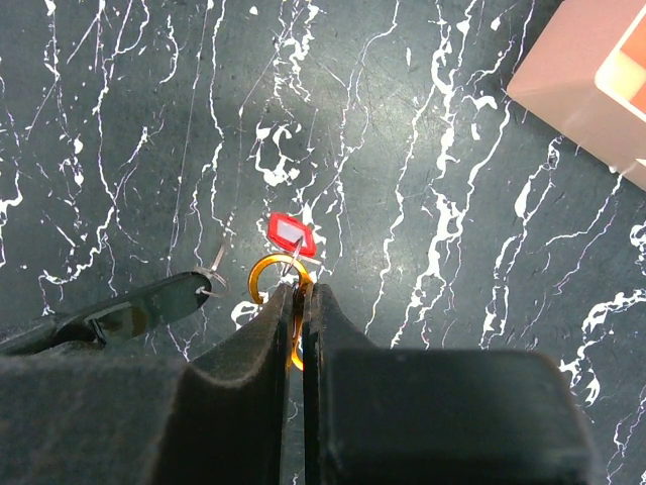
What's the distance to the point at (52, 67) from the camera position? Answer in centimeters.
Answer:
25.0 centimeters
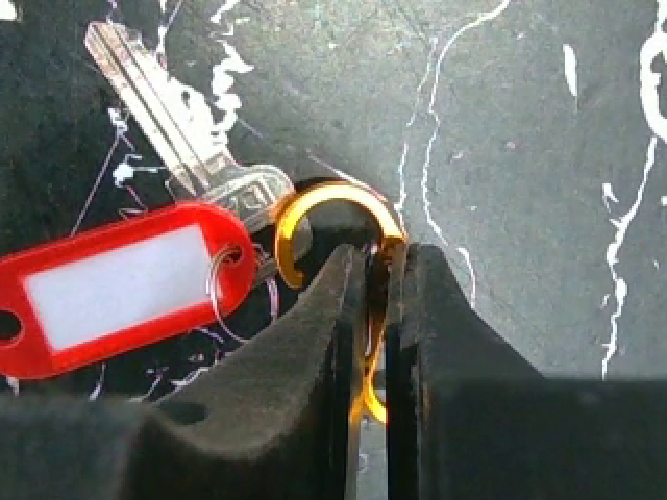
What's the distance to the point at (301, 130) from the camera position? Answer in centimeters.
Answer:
14.9 centimeters
